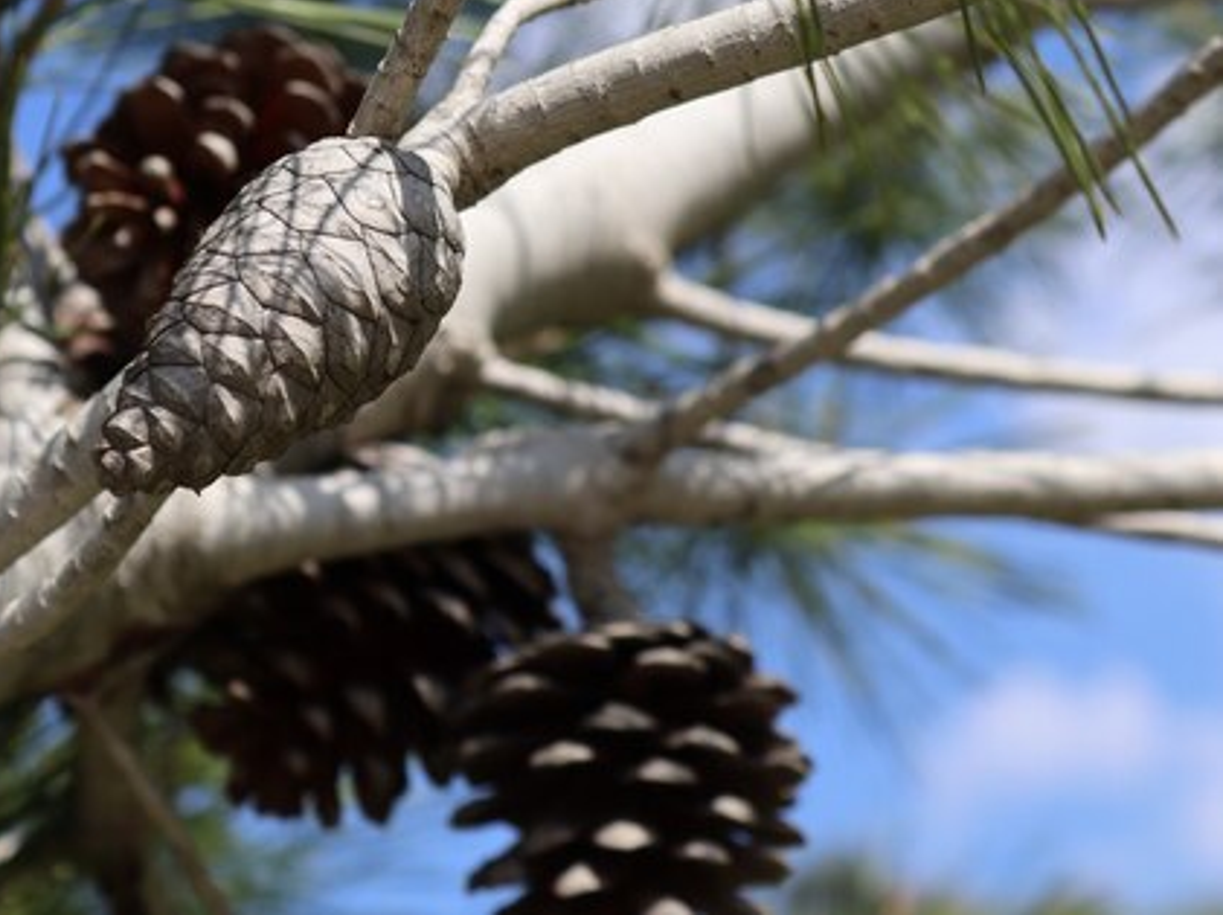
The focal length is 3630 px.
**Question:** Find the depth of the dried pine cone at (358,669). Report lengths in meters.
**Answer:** I'd estimate 0.729 meters.

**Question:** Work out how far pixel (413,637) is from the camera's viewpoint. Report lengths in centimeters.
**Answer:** Roughly 73.2 centimeters from the viewpoint.

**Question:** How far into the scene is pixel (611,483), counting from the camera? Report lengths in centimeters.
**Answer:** I'd estimate 72.2 centimeters.

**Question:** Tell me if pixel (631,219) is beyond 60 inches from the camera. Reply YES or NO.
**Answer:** NO

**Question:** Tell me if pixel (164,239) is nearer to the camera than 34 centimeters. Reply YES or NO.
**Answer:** NO

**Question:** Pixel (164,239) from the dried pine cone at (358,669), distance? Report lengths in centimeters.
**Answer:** 9.5 centimeters

